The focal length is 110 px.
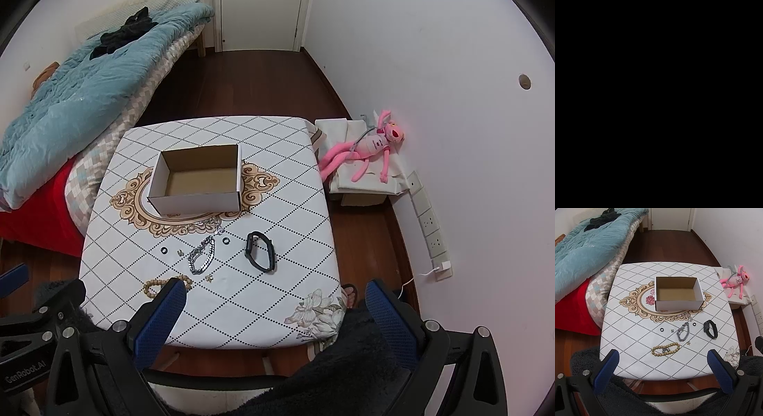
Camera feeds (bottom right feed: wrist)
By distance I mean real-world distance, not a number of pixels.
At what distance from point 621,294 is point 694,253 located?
1.435 metres

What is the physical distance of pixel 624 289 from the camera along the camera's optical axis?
0.478 meters

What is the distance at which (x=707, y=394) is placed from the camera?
29.1 cm

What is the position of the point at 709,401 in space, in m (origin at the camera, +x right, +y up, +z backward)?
(0.184, -0.328, -0.257)

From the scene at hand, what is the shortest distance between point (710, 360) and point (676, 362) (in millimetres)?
266

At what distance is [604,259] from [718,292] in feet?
2.080

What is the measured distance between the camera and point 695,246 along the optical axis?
150.7cm

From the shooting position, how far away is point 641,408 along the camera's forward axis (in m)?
0.223

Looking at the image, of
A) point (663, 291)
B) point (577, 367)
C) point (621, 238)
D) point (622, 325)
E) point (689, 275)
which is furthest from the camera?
point (621, 238)

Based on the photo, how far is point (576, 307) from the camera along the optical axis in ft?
1.384

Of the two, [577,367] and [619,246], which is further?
[619,246]

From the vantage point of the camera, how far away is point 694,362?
1.091 ft

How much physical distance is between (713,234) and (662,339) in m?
1.658

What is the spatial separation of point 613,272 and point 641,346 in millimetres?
458

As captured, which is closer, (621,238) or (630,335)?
(630,335)

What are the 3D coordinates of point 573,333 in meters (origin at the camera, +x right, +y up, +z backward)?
(-0.879, -0.195, -0.822)

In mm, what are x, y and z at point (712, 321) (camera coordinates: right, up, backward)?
(209, -37, -381)

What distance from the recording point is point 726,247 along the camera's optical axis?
3.043 feet

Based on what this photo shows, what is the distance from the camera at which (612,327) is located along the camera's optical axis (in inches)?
15.39

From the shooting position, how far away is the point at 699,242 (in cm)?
160.6

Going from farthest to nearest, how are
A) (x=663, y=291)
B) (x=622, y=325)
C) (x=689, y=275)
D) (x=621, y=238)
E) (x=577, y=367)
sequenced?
(x=621, y=238) > (x=689, y=275) > (x=663, y=291) > (x=622, y=325) > (x=577, y=367)

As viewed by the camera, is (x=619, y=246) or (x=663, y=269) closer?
(x=663, y=269)

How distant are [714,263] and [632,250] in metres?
1.226
